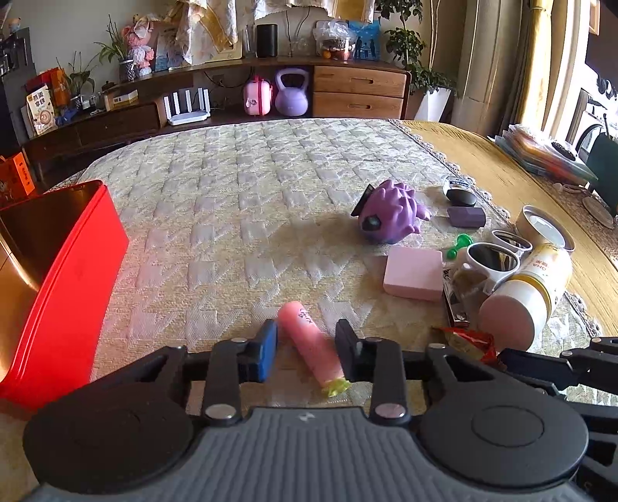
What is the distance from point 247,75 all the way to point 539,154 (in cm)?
162.9

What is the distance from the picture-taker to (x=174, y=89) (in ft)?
4.318

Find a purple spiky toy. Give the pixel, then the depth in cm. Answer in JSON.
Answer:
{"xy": [386, 216], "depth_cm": 20.2}

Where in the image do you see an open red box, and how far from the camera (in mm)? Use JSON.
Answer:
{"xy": [77, 270], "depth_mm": 141}

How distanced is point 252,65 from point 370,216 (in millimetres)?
1427

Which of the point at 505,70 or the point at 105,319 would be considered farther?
the point at 505,70

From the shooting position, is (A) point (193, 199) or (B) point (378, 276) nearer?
(B) point (378, 276)

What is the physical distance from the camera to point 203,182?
294mm

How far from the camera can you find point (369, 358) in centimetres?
9.8

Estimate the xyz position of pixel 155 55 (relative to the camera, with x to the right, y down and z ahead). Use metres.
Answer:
(-0.905, -1.213, 1.249)

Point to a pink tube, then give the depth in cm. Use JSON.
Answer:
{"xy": [309, 340], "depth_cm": 15.2}

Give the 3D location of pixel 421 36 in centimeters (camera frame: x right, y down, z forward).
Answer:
(66.0, -127.1, 120.1)

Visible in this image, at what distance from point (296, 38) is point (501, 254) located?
5.741ft

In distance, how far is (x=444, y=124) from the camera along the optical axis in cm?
47.5

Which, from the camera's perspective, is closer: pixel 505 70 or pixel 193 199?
pixel 193 199

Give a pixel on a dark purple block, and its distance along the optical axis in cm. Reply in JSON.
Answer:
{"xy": [465, 216], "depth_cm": 24.4}

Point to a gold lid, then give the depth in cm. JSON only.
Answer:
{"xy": [544, 228], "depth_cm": 22.7}

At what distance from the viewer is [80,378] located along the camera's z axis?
123 mm

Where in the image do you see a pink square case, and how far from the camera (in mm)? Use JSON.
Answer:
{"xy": [413, 272], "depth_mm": 193}

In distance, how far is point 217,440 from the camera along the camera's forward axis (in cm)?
4.9

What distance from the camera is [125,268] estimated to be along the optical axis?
0.667ft

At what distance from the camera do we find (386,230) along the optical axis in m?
0.206

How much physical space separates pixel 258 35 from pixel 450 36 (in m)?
1.119
